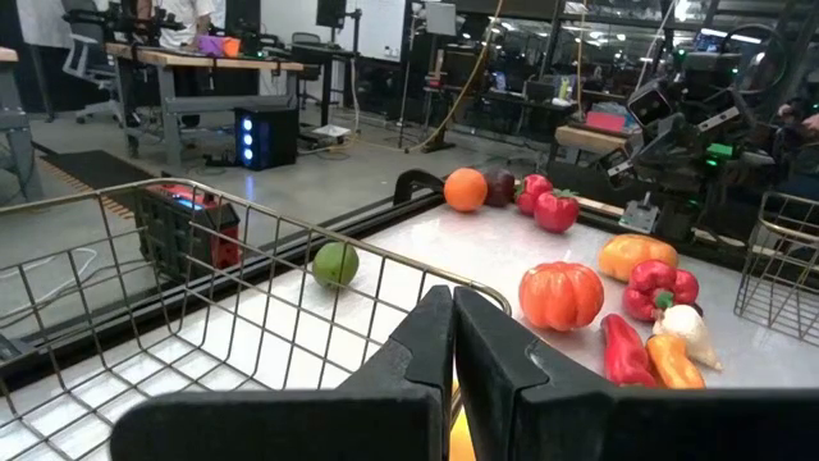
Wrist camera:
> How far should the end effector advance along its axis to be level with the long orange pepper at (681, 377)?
169 millimetres
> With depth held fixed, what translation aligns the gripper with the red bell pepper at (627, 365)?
Right by 160 millimetres, down by 155 millimetres
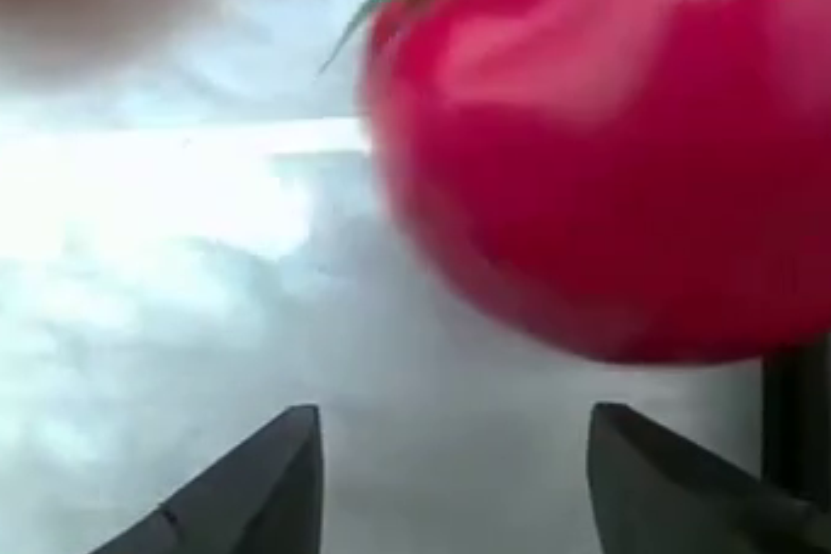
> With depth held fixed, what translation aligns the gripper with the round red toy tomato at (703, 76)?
Right by 15 millimetres, up by 51 millimetres
